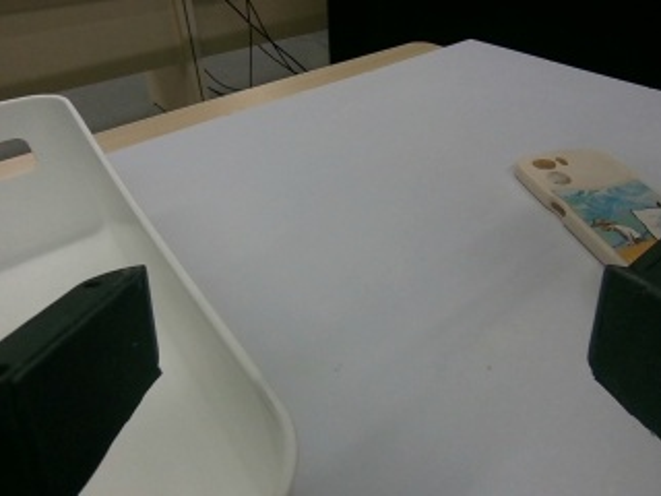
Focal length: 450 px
Tell me the distance from the viewpoint to the phone case at <624, 213>. (in millimeters) Roughly is fine.
About 309 mm.
What's farther from the viewpoint: the point at <387, 459> or the point at <65, 50>?
The point at <65, 50> is the farther one.
How much distance separates the camera from the point at <155, 135>? (in millimeters) Roughly is fine.
Close to 476 mm.
